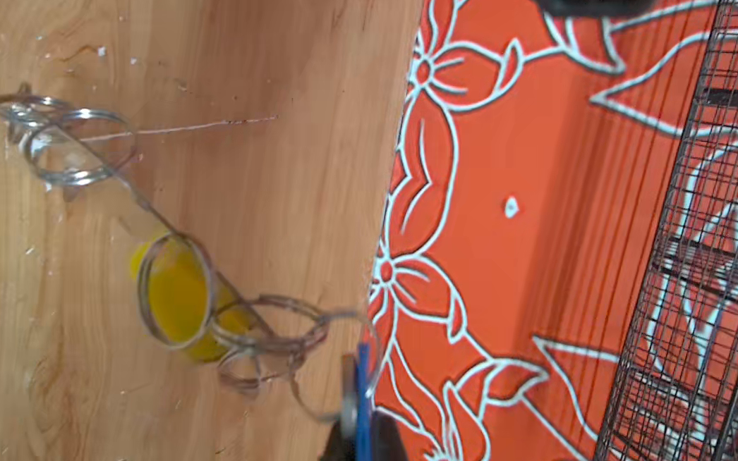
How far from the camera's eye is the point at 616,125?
44.5cm

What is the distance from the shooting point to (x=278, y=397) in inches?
19.33

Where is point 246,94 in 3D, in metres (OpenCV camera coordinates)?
(-0.092, -0.096, 0.343)

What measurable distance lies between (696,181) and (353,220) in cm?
31.9

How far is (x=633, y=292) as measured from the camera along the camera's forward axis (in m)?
0.457

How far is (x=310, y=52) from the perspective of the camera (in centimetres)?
38.2

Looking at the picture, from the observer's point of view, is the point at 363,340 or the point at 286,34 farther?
the point at 363,340

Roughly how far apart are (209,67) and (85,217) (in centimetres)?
11.7

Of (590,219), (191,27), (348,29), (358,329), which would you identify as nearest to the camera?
(191,27)

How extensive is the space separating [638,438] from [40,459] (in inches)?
18.82

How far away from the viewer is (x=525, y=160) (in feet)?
1.627

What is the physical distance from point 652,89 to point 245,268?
1.286 ft

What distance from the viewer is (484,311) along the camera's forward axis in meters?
0.542

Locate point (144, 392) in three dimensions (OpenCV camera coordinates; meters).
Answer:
(-0.160, 0.106, 0.351)

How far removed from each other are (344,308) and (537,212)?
0.755ft

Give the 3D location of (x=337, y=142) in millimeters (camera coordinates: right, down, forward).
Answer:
(-31, -81, 448)

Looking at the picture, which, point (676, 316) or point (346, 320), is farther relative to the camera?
point (346, 320)

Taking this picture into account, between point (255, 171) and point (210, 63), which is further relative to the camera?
point (255, 171)

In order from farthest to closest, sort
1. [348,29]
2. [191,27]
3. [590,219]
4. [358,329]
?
[358,329], [590,219], [348,29], [191,27]

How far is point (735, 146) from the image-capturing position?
39.5 cm

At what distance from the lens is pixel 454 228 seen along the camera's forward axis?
54.9 centimetres

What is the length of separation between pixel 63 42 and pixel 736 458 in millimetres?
557

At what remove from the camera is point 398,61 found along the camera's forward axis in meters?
0.493
